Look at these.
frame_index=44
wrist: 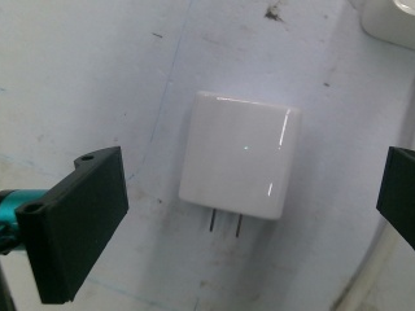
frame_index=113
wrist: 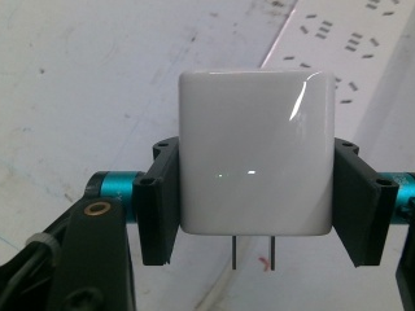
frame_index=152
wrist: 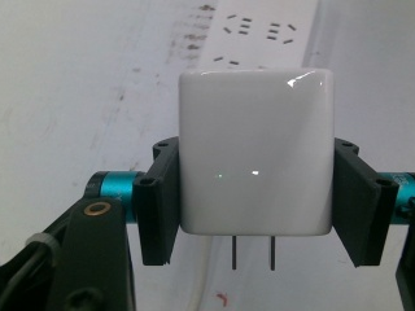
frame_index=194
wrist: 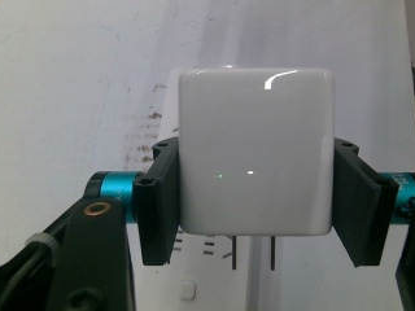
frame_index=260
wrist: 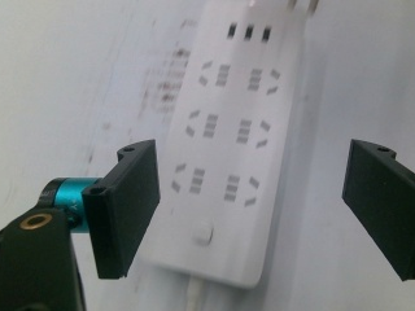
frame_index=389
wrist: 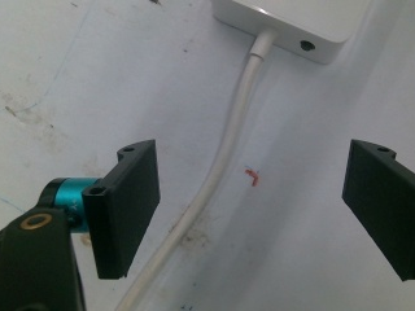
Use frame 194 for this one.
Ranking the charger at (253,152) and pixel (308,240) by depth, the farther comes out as pixel (308,240).
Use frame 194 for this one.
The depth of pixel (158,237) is 80 mm.
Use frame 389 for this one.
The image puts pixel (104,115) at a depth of 189 mm.
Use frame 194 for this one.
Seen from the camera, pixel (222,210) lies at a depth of 90 mm.
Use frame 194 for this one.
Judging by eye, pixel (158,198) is 77 mm from the camera.
